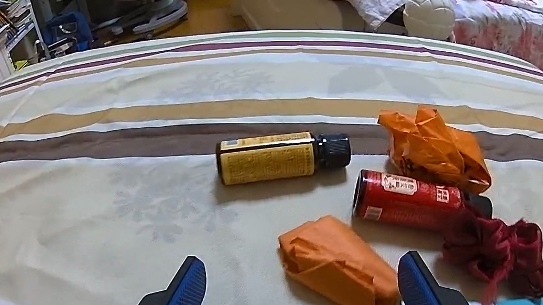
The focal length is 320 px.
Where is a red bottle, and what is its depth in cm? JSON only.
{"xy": [407, 199], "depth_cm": 14.2}
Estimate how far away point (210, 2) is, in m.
2.24
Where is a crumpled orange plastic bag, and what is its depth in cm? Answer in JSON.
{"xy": [433, 147], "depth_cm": 14.6}
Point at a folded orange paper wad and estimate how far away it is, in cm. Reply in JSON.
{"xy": [334, 267], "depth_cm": 12.5}
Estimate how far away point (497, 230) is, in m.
0.12
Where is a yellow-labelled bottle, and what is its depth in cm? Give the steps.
Pixel: (281, 157)
Opposite edges: (216, 164), (350, 148)
Apparent size = √((350 − 216)² + (164 − 148)²) = 135 px
Physical size ≈ 7.1 cm
Distance = focal length × physical size / apparent size = 320 × 7.1 / 135 = 16.8 cm
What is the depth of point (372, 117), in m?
0.22
